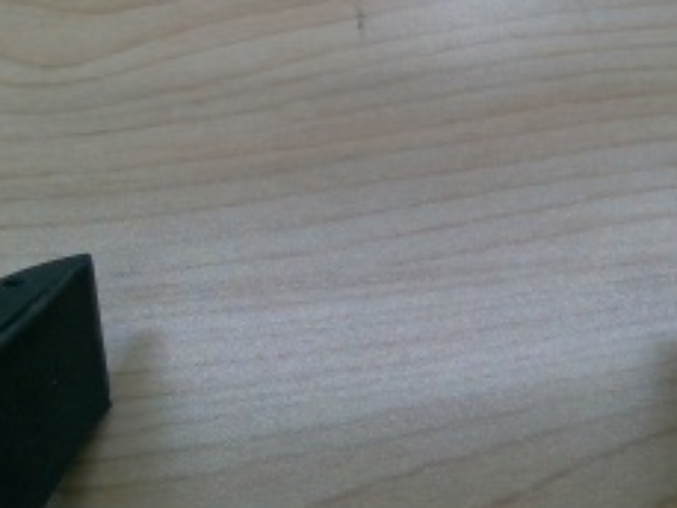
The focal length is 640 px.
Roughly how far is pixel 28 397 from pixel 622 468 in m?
0.078

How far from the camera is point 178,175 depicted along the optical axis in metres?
0.112

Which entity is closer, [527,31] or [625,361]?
[625,361]

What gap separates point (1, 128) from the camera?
0.384ft

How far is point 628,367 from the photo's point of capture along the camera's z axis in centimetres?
9.7

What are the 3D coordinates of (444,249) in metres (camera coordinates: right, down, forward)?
(0.018, -0.001, 0.105)

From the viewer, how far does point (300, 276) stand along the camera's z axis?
0.104 metres

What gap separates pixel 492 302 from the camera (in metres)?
0.101

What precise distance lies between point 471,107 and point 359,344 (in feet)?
0.162

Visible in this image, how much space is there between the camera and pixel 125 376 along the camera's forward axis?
98 mm

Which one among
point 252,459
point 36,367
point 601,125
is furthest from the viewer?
point 601,125

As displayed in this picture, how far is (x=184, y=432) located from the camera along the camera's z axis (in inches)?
3.71

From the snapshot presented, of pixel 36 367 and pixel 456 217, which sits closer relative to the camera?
pixel 36 367

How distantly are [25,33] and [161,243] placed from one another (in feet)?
0.185

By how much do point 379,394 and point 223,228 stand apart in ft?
0.124

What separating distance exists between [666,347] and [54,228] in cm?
10.1

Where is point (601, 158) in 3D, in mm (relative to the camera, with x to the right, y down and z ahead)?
(47, -17, 112)

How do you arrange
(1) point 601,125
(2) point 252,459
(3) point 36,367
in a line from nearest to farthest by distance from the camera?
1. (3) point 36,367
2. (2) point 252,459
3. (1) point 601,125

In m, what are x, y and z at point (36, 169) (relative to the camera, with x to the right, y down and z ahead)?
(-0.053, -0.015, 0.113)

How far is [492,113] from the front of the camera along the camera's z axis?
0.382 ft

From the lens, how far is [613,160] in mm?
112
